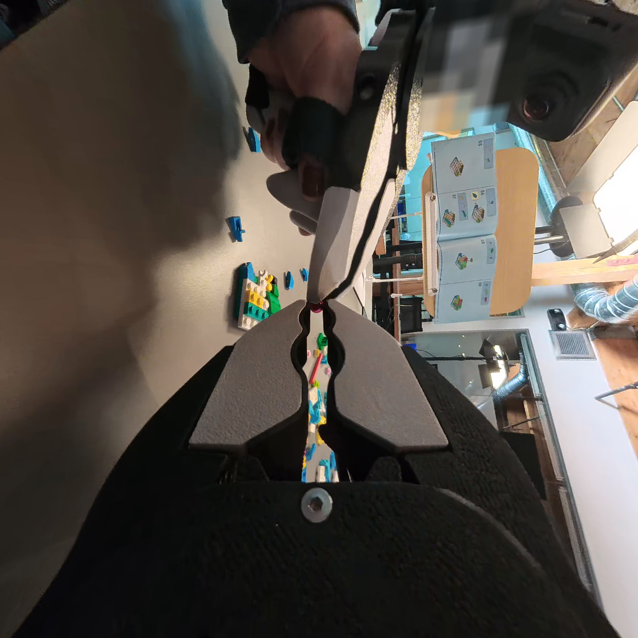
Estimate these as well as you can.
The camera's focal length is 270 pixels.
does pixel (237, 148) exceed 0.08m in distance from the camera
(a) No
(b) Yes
(b)
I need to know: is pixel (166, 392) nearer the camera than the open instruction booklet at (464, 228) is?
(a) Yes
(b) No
(a)
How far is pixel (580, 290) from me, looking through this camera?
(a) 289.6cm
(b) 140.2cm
(a)
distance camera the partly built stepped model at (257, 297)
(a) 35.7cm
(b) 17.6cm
(b)
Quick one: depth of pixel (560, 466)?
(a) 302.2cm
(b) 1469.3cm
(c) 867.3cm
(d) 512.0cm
(a)
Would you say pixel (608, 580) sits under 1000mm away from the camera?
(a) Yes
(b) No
(b)
